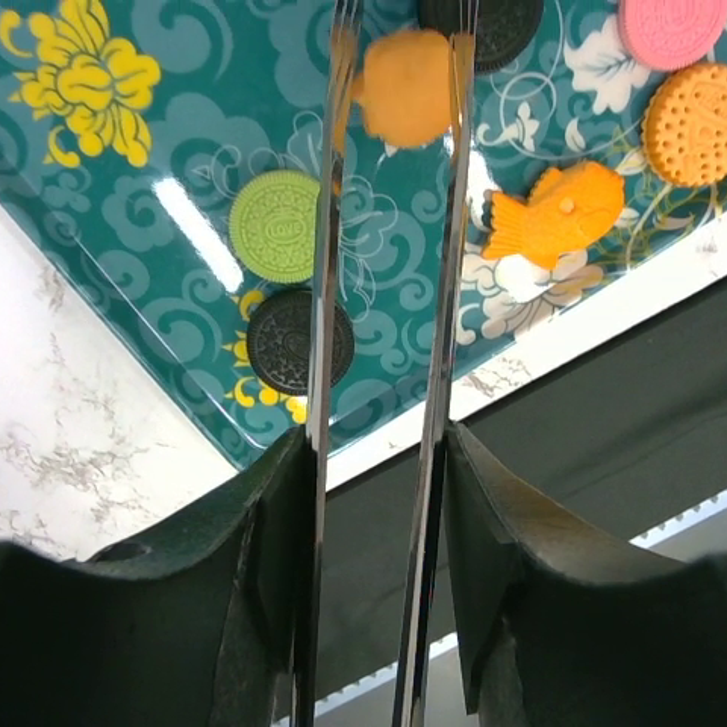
Query: After the wrist spins the camera 360 degrees about its viewing axis, where does the teal tray at (117,121) appear, left or right?
Result: Left.
Query: To shove the teal tray at (117,121) toward the middle of the image, which side of it do you press on, left or right?
Result: Left.
Query: To extend this photo's scene beyond the gripper, continuing away from the black cookie at (277,332), should I add canvas on the right or left edge?
Result: Right.
